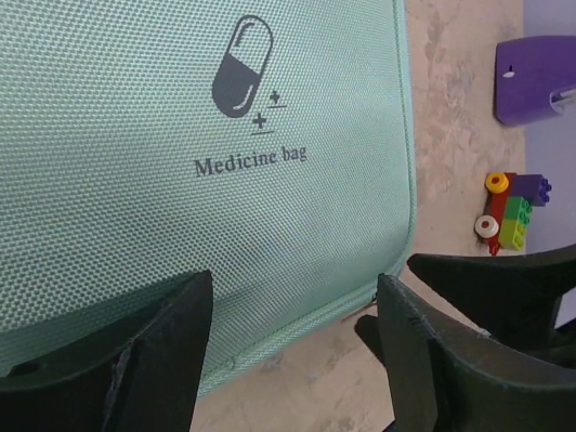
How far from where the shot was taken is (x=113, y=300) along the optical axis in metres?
0.125

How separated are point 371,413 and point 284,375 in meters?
0.137

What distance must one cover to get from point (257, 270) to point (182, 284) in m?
0.034

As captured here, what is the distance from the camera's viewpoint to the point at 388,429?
424 millimetres

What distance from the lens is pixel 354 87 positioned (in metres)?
0.192

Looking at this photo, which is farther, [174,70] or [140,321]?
[174,70]

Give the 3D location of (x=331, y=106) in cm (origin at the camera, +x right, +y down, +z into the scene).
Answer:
(1.9, -4.8, 18.2)

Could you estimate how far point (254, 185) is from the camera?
15.5cm

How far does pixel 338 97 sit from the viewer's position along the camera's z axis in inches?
7.29

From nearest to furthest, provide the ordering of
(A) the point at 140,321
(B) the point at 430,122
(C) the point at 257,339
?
(A) the point at 140,321, (C) the point at 257,339, (B) the point at 430,122

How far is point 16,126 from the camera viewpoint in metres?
0.108

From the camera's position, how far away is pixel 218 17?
143 mm

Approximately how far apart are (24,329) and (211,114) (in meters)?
0.082

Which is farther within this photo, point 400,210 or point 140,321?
point 400,210

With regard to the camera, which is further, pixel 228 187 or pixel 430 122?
pixel 430 122

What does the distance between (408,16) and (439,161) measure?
0.156 m

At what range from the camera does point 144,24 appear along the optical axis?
127 millimetres

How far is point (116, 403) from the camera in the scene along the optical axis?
0.077 meters

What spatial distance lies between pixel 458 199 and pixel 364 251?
34.8 centimetres

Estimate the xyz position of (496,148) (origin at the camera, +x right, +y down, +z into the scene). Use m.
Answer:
(0.294, -0.095, 0.573)

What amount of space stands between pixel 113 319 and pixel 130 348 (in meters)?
0.044

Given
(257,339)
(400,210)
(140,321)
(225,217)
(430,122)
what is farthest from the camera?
(430,122)

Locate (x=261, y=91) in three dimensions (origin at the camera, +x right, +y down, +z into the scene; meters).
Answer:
(-0.010, -0.046, 0.157)
